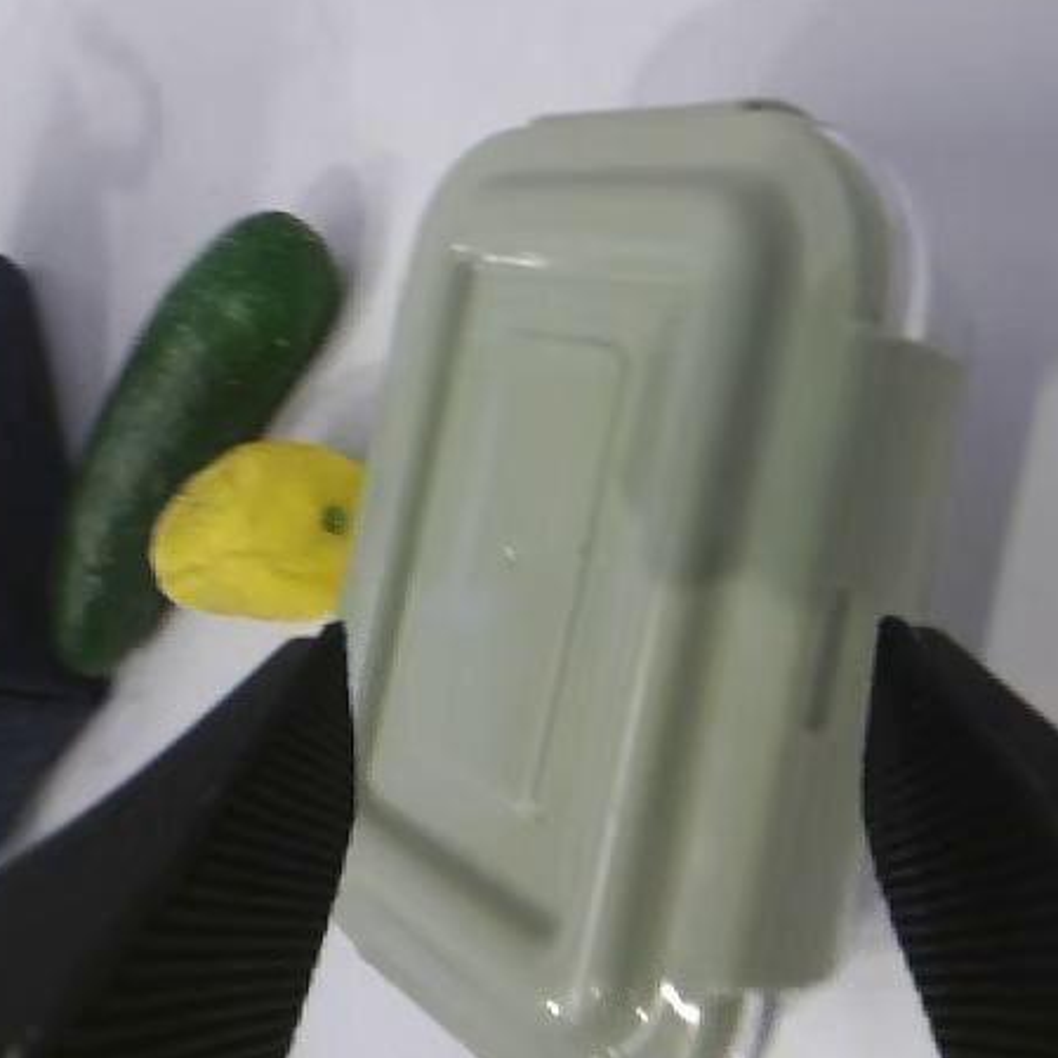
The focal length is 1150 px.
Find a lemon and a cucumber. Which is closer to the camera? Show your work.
Lemon: pixel (250, 538), depth ≈ 27.5 cm
Cucumber: pixel (241, 321), depth ≈ 31.4 cm
Compare the depths: 27.5 < 31.4
Answer: lemon
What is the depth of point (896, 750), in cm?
10.9
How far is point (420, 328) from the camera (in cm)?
20.1
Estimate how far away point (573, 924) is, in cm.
15.6
